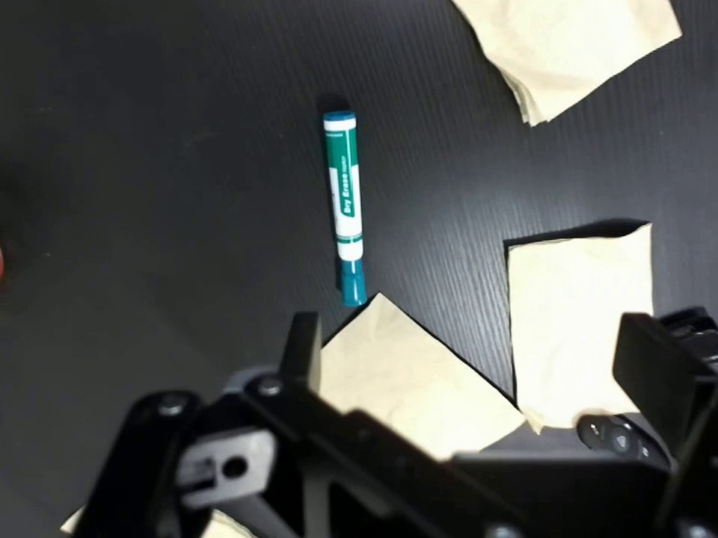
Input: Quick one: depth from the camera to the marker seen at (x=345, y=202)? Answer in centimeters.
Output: Maybe 35.6 cm.
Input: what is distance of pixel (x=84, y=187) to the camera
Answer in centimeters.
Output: It's 36.0 cm away.
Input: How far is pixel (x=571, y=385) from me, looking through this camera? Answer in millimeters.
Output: Pixel (x=571, y=385) sits about 443 mm away.
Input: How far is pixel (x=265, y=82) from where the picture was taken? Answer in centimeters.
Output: 33.8 cm.
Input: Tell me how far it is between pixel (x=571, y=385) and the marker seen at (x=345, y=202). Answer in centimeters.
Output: It comes to 24.3 cm.
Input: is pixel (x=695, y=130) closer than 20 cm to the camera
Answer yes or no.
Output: no
